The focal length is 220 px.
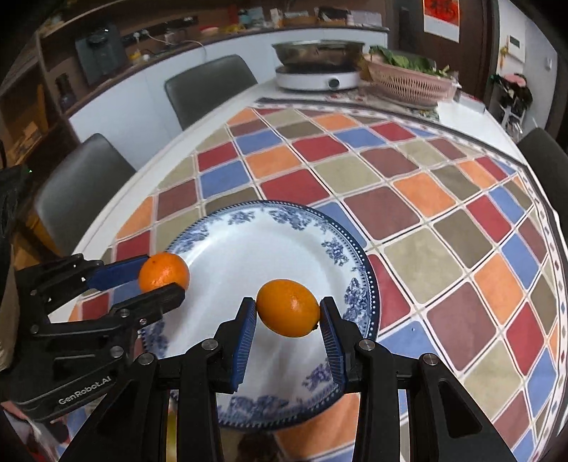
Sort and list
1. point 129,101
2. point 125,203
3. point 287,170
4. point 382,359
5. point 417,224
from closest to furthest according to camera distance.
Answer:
point 382,359
point 417,224
point 287,170
point 125,203
point 129,101

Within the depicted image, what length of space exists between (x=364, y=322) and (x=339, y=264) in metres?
0.055

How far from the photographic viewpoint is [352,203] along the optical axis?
23.9cm

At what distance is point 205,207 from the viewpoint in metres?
0.269

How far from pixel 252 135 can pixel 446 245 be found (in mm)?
350

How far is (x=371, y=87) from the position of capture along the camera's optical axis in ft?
1.728

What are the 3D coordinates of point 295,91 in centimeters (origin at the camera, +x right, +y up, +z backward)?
(3.2, 39.6, -53.2)

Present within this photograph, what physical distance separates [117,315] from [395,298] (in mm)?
203

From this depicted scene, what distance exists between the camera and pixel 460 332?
0.435 feet

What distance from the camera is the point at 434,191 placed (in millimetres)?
236

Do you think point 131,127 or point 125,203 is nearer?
point 125,203

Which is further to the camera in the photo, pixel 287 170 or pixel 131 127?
pixel 131 127

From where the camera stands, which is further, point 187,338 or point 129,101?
point 129,101

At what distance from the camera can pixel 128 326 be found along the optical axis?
8.4 cm

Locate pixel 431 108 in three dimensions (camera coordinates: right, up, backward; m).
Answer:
(0.373, 0.323, -0.409)

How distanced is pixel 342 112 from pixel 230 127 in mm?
234

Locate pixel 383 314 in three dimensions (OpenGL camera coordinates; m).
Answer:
(0.082, -0.068, -0.160)

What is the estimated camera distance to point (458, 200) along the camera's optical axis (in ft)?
0.732

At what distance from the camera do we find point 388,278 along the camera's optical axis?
0.178m

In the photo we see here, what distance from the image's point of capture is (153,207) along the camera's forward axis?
0.956 ft

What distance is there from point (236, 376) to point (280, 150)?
31.8 centimetres

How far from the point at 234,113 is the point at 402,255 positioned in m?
0.476

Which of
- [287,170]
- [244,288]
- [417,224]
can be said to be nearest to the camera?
[244,288]
